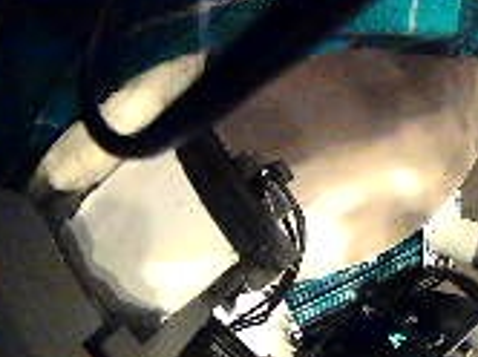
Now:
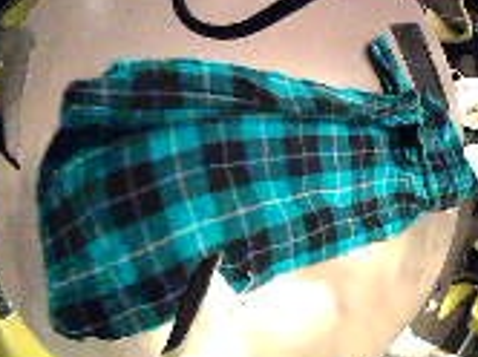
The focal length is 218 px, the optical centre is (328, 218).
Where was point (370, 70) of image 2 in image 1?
out of view
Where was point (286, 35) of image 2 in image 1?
out of view
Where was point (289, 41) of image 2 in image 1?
out of view
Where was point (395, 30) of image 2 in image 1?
out of view
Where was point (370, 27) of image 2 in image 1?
out of view
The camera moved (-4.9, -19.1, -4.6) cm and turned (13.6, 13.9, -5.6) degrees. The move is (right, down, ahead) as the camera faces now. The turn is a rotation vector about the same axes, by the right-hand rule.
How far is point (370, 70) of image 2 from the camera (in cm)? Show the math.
Same point in image 1: out of view, so can't triangulate
Estimated depth ≈ 29.0 cm
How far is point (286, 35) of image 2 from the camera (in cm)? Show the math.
Same point in image 1: out of view, so can't triangulate
Estimated depth ≈ 20.4 cm
